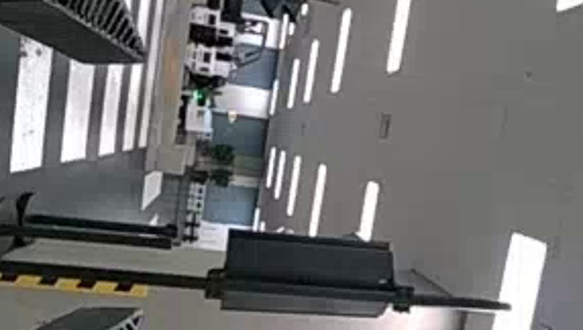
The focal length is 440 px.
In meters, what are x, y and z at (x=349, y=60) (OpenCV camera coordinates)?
(0.779, -1.401, 5.945)

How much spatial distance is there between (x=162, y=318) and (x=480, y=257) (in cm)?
182.1

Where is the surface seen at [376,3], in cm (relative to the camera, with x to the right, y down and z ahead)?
(97.3, -186.0, 511.3)

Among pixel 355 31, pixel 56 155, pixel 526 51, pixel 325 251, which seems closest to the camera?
pixel 325 251

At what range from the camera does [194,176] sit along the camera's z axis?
34.099 feet

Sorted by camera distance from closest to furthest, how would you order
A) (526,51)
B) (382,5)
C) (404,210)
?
(526,51) → (404,210) → (382,5)

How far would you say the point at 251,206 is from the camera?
10.774 m

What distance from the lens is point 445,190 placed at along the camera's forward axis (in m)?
3.019

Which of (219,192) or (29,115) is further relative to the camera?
(219,192)

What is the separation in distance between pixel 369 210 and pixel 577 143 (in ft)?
8.364

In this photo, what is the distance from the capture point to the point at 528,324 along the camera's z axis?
2.053 metres

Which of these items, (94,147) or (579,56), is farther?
(94,147)

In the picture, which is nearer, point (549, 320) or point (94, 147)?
point (549, 320)

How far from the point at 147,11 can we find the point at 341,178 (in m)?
2.967

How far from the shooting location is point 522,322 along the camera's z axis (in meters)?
2.095

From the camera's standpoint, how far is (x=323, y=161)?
664.1 cm

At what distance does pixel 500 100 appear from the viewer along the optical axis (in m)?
2.556

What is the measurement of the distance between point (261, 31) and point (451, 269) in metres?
8.459

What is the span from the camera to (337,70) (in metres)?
6.383

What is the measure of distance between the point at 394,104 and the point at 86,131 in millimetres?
2667

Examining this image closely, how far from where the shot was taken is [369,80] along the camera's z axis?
4.929 m

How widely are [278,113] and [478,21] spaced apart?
7763 mm

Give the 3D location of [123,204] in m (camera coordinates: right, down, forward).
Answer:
(-1.910, 0.457, 5.048)
